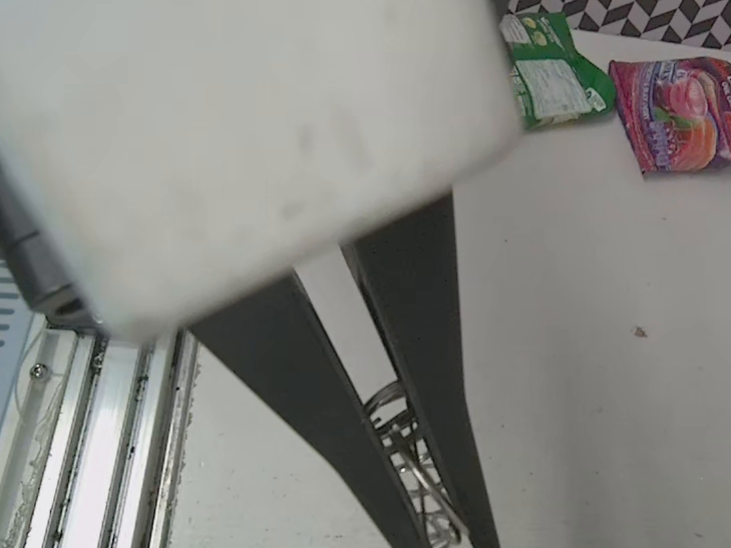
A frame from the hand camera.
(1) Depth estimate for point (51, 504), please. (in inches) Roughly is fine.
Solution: around 16in
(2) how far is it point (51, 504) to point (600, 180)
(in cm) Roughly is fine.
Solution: around 48cm
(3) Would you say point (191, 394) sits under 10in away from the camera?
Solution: no
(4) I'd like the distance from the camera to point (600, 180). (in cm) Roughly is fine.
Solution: around 58cm
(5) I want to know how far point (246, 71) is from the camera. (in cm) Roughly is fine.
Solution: around 4cm
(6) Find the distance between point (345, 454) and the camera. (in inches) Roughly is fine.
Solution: around 5in
